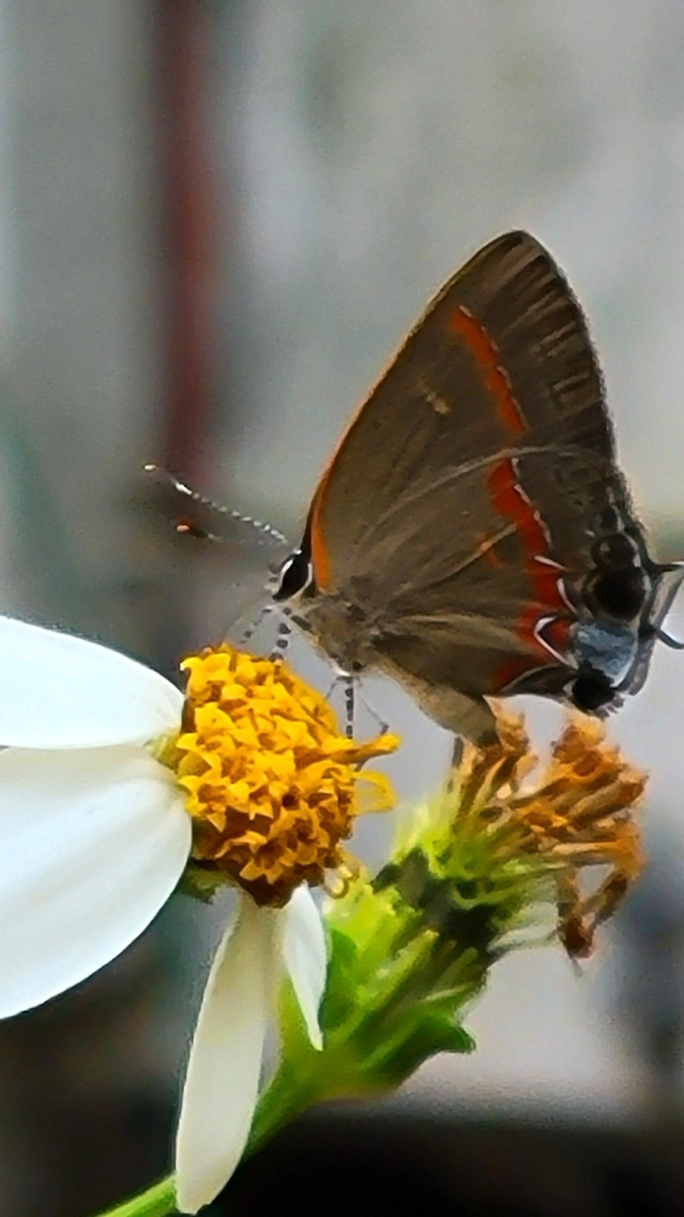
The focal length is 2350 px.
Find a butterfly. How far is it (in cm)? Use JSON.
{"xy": [486, 512], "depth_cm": 7.8}
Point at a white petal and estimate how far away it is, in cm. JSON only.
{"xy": [306, 956], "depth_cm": 6.7}
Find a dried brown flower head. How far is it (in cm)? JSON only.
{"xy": [560, 816], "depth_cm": 7.1}
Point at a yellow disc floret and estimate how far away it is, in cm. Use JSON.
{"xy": [269, 773], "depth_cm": 6.6}
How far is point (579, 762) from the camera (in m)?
0.07
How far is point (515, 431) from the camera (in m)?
0.07
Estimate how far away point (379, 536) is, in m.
0.08
